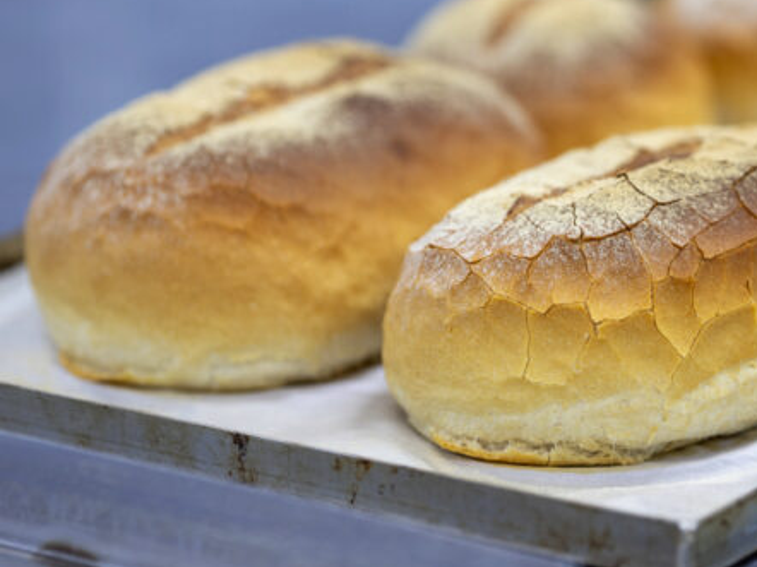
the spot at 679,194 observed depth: 1070 millimetres
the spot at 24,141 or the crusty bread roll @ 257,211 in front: the crusty bread roll @ 257,211
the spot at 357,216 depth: 1143 millimetres
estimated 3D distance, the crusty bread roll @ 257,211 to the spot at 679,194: 171 millimetres
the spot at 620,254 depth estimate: 1047 millimetres
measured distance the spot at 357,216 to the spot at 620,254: 143 millimetres
